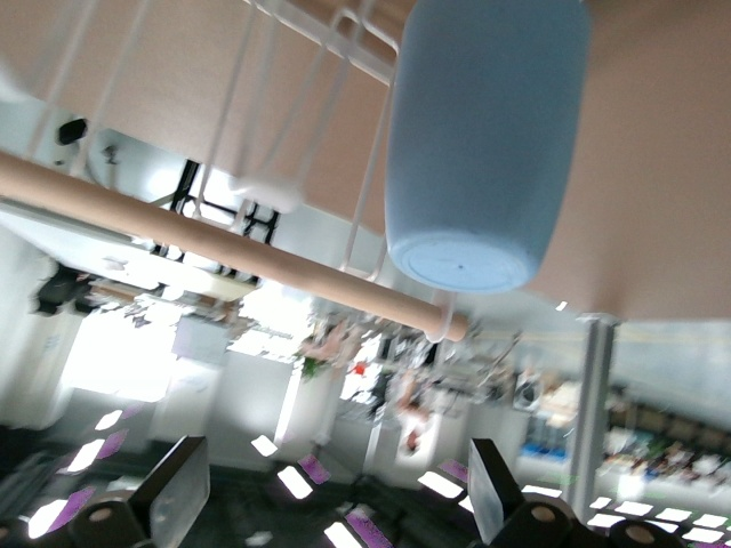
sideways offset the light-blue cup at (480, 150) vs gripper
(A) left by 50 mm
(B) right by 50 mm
(B)
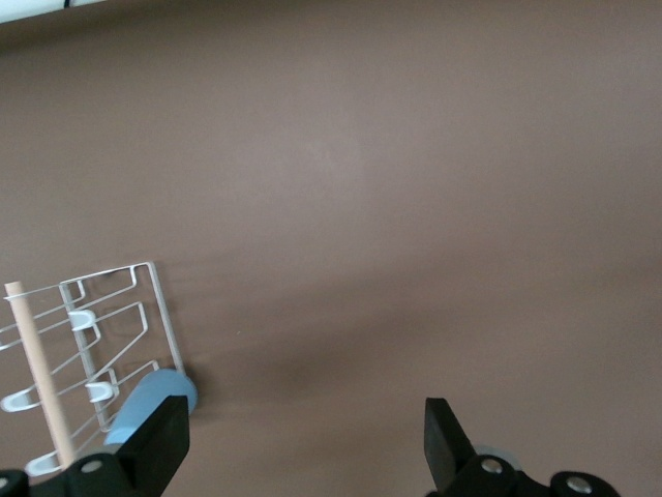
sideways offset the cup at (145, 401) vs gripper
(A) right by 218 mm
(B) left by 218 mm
(B)
